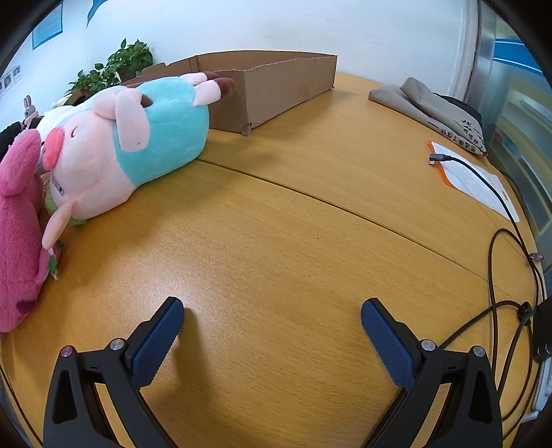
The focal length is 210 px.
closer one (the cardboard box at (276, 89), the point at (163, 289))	the point at (163, 289)
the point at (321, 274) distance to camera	128 mm
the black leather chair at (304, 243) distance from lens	can't see any black leather chair
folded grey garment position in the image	(435, 110)
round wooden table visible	yes
